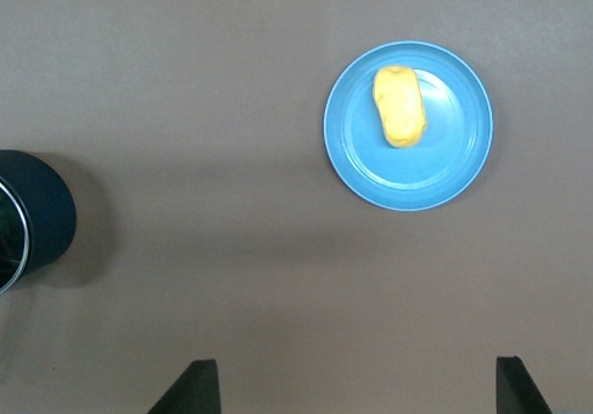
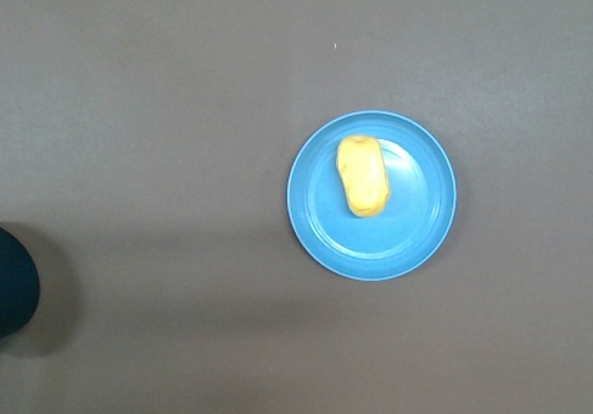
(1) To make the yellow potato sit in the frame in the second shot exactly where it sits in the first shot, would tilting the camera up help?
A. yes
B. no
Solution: B
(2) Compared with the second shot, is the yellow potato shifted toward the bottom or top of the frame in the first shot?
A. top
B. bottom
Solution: A
